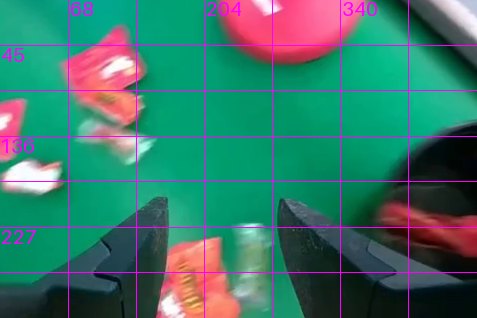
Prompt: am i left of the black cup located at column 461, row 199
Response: yes

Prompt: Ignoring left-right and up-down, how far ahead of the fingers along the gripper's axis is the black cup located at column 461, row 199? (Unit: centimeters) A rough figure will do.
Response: 15 cm

